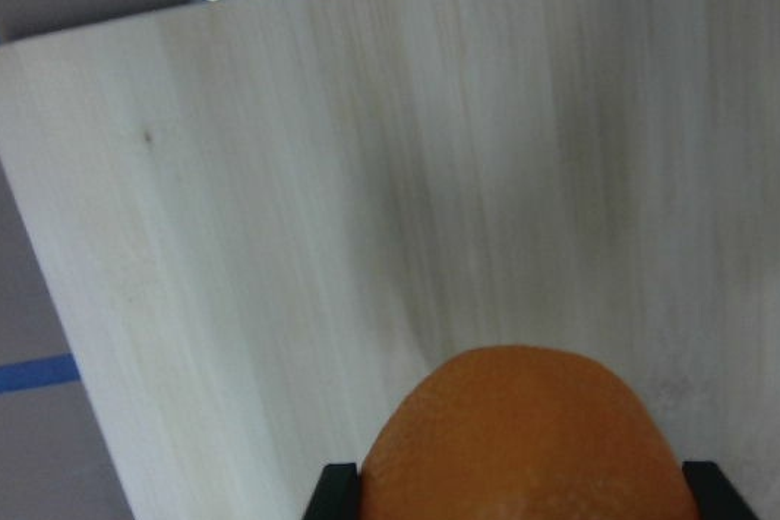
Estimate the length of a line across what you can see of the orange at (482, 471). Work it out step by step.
True size ~ 6.2 cm
Endpoints: (362, 471), (679, 471)
Apparent size = 679 - 362 = 317 px
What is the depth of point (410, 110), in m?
0.205
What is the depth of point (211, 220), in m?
0.209
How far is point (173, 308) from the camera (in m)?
0.218
